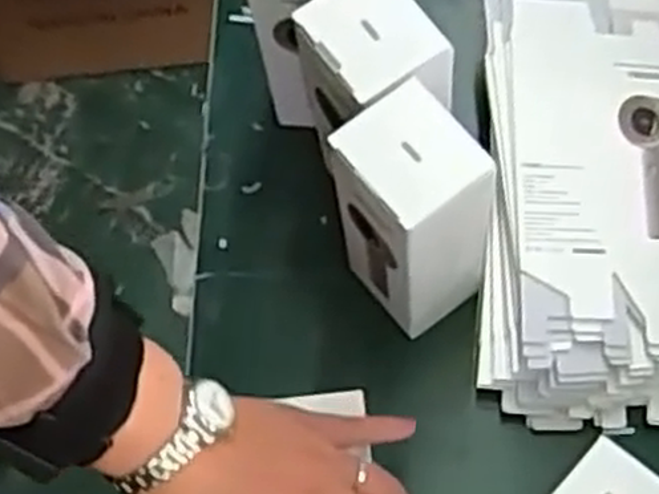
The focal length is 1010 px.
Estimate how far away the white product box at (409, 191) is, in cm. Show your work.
Endpoints: (341, 125), (474, 295)
Physical size: about 12.6 cm
Size in pixels = sqrt((474 - 341)^2 + (295 - 125)^2) = 216 px
Distance = focal length * physical size / size in pixels = 1010 * 12.6 / 216 = 58.9 cm
